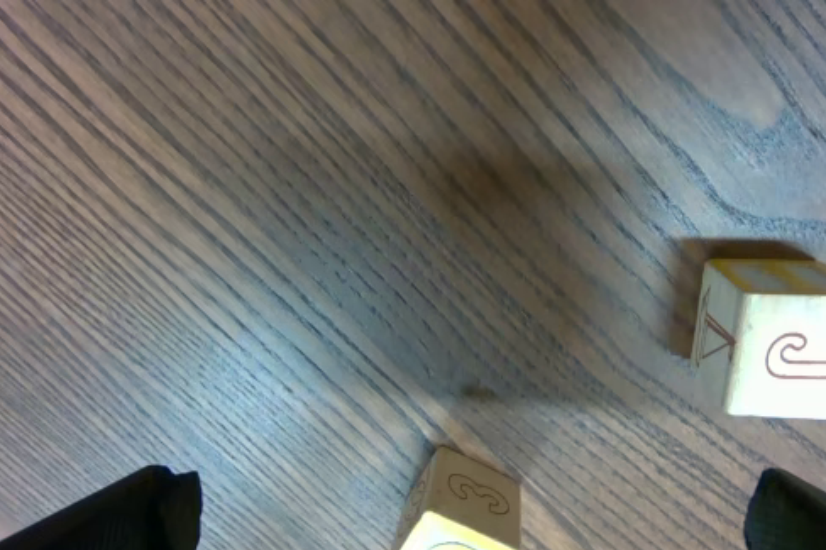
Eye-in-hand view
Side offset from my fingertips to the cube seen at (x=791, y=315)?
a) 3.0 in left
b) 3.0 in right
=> b
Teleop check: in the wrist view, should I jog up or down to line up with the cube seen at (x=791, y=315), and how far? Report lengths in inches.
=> 0.7 in up
